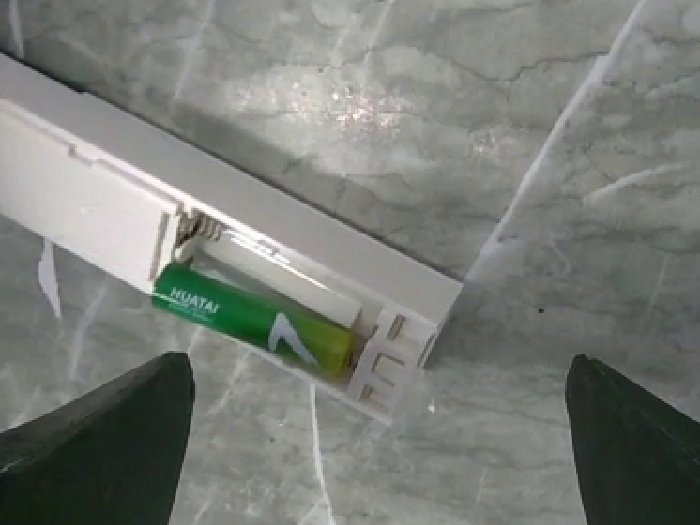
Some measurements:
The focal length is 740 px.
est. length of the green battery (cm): 4.4
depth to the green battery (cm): 15.5
